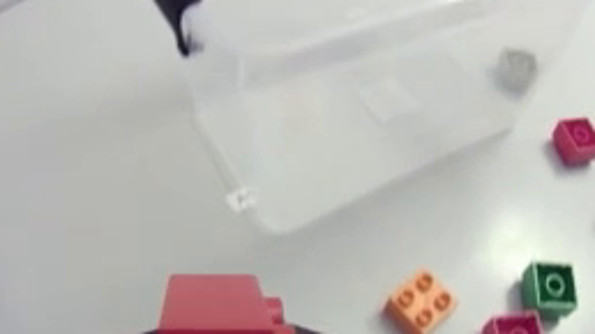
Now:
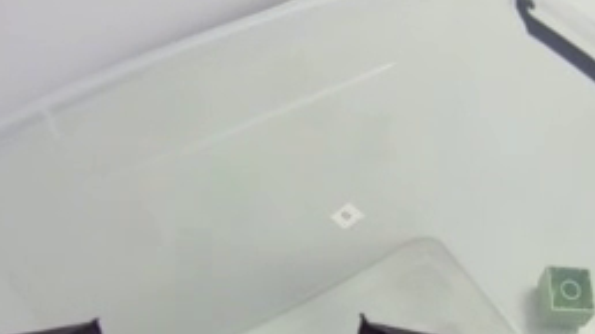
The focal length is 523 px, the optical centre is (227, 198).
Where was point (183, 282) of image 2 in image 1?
[265, 16]
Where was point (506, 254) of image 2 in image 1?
[474, 47]
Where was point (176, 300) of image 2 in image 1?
[258, 30]
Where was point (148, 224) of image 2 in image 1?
out of view
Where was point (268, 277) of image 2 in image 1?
[315, 29]
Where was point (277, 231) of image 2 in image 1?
out of view
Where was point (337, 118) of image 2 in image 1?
out of view
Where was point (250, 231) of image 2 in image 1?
out of view
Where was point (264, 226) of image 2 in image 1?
out of view
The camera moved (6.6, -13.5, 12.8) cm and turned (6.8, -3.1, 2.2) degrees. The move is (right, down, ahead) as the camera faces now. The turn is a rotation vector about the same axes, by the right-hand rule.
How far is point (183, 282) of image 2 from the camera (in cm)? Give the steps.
Match in image 1: (265, 16)
Lens distortion: too large to triangulate
Estimated depth ≈ 25.7 cm
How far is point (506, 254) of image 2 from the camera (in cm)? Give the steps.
Match in image 1: (474, 47)
Lens distortion: too large to triangulate
Estimated depth ≈ 30.5 cm
